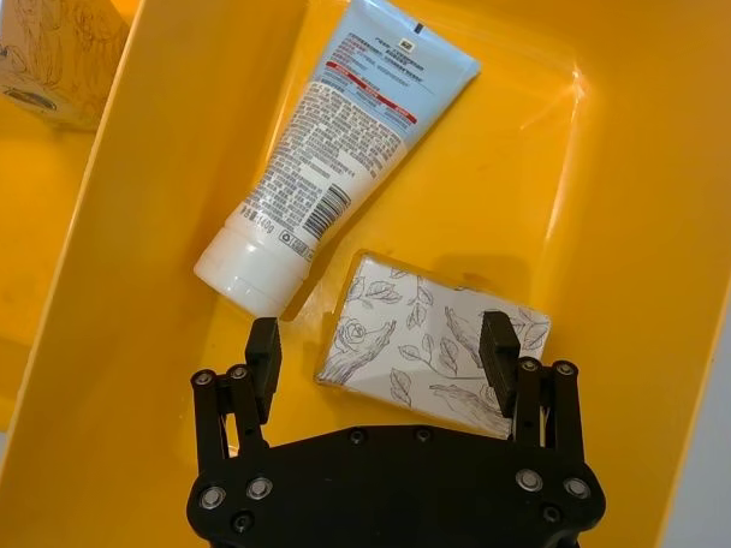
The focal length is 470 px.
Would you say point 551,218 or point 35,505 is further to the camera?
point 551,218

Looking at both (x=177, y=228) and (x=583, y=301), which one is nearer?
(x=177, y=228)

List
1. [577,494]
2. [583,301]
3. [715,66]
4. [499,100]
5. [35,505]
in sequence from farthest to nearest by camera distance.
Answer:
[499,100]
[583,301]
[715,66]
[35,505]
[577,494]

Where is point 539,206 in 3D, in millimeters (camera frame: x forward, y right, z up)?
(264, 97, 38)

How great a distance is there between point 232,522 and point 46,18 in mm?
200

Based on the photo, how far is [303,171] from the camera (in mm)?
221

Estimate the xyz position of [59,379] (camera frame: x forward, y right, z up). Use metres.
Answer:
(0.154, -0.101, -0.035)

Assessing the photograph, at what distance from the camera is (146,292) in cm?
19.2

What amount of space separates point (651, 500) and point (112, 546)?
8.17 inches

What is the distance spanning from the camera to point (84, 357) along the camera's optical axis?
6.42 inches

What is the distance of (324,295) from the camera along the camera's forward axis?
0.258m

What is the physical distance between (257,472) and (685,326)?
0.147m

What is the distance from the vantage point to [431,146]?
26.1cm

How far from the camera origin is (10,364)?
9.22 inches

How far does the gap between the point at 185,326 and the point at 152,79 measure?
12.0cm

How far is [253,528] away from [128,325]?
0.117 m

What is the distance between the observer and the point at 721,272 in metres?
0.150

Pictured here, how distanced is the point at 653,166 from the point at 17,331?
32.2 centimetres

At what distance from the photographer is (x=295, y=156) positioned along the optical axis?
0.734ft

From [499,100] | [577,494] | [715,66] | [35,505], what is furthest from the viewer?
[499,100]

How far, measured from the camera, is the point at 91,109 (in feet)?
0.746

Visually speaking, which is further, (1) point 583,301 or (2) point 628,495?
(1) point 583,301

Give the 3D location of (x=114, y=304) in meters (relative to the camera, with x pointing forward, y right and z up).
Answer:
(0.173, -0.093, -0.011)
